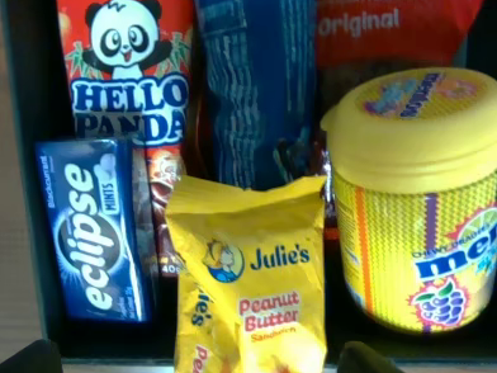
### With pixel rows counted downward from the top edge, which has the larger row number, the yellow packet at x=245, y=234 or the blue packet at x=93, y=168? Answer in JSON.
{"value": "the yellow packet"}

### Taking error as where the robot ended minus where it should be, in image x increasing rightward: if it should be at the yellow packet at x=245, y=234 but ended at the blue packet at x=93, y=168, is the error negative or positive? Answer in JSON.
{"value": "negative"}

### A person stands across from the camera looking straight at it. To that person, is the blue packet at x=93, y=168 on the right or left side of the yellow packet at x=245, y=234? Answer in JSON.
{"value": "right"}

